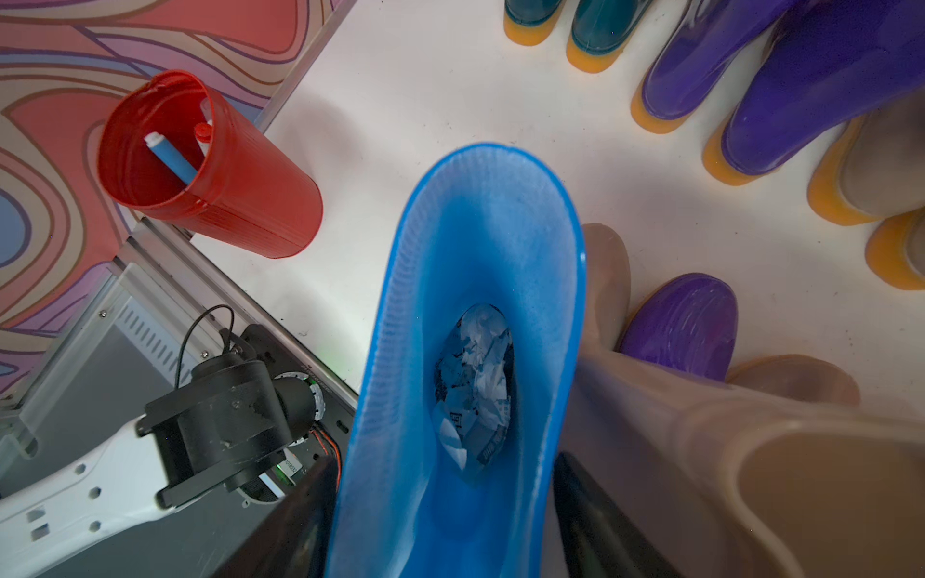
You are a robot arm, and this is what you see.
1. What's the minimum gripper opening that fits around the red cup?
0.099 metres.
2. Compute the norm of the vector from the purple boot @ (679,334) to the red cup @ (248,201).
0.378 metres.
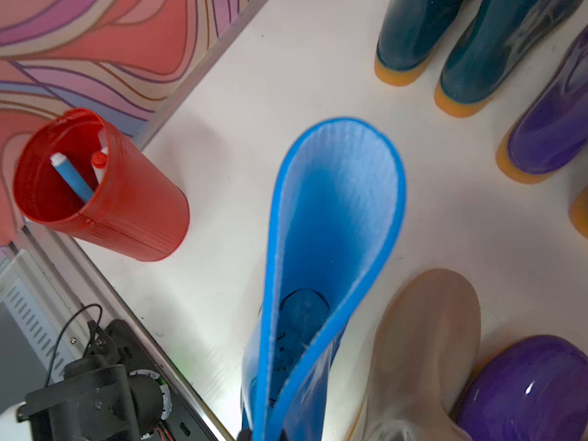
3. Compute the norm of the vector from the red cup @ (134,219) to the purple boot @ (525,411).
0.377 metres.
